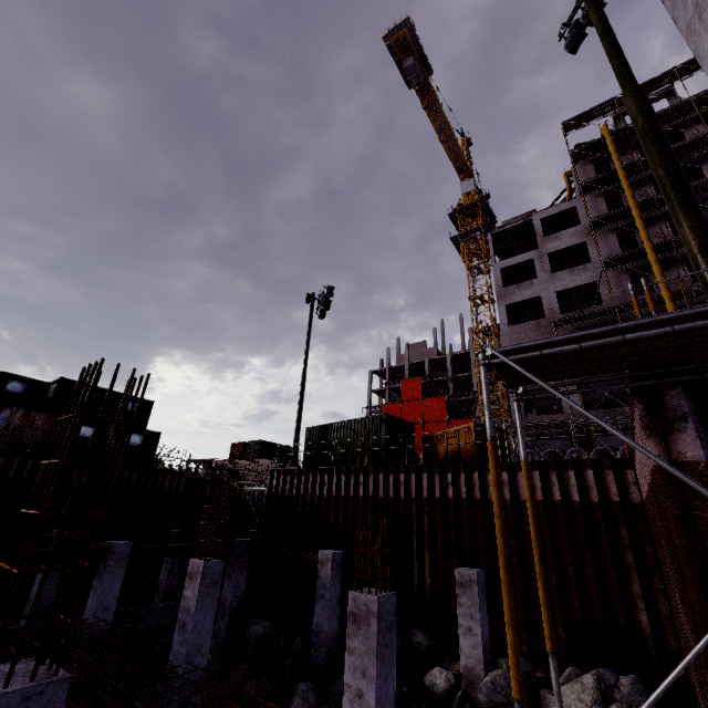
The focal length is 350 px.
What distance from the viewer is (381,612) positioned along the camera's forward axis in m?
5.91

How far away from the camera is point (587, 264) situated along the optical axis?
2867 cm

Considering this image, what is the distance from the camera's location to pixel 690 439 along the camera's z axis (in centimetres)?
398

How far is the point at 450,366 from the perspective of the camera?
59.2 meters

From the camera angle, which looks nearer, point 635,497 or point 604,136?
point 635,497

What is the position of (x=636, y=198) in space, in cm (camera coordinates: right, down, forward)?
(2262, -1244, 2833)

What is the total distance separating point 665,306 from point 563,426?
35.7 feet

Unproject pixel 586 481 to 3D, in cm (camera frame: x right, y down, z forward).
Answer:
(718, 394, 1091)

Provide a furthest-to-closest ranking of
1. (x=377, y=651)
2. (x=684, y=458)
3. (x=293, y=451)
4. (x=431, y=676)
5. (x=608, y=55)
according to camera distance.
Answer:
(x=293, y=451) > (x=431, y=676) > (x=608, y=55) > (x=377, y=651) > (x=684, y=458)

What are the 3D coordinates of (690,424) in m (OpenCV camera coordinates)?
(3.83, 0.80, 4.02)

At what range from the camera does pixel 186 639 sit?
317 inches

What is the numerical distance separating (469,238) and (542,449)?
103 feet

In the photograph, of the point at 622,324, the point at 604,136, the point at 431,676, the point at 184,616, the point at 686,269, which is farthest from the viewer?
the point at 604,136

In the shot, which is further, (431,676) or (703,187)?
(703,187)

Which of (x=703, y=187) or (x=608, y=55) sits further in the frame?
(x=703, y=187)

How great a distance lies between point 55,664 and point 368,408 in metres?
63.7

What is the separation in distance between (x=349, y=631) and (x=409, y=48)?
53.4m

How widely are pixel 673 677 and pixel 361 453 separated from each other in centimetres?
1445

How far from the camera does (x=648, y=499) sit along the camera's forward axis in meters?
7.19

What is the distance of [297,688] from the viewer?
33.6 ft

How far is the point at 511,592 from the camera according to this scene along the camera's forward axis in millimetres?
3102

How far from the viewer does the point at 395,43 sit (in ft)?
134

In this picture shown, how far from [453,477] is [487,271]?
41.0m
